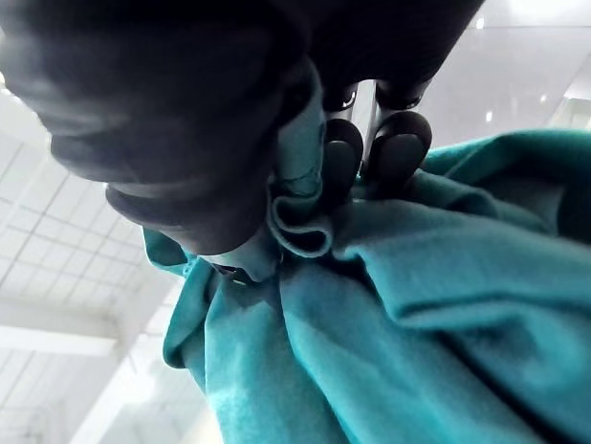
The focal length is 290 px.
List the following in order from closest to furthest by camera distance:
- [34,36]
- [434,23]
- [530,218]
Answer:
1. [34,36]
2. [434,23]
3. [530,218]

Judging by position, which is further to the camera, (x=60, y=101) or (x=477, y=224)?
(x=477, y=224)

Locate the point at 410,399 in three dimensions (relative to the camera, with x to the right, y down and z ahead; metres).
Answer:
(0.029, 0.045, 0.073)

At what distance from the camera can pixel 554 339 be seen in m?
0.07

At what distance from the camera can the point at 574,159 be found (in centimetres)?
9.5

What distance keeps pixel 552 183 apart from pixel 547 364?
62 mm

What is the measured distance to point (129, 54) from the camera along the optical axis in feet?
0.13

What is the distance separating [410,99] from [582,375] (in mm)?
83

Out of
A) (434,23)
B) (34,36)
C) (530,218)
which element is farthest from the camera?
(530,218)

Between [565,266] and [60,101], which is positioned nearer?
[60,101]

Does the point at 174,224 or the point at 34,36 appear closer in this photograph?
the point at 34,36

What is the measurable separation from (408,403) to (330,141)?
76mm

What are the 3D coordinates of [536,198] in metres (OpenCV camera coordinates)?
(0.081, -0.008, 0.099)

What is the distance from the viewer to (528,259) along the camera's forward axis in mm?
73

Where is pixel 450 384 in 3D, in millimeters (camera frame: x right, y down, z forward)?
(38, 40, 71)

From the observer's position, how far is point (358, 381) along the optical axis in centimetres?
7.5

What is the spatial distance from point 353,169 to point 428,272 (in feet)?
0.13

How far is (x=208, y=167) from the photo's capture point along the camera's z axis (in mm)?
58

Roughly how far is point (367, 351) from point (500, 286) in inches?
1.46

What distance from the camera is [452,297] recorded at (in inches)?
3.03

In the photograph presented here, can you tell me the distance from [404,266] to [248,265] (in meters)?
0.04

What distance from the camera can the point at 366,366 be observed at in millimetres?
76

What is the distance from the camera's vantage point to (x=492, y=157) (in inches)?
4.14
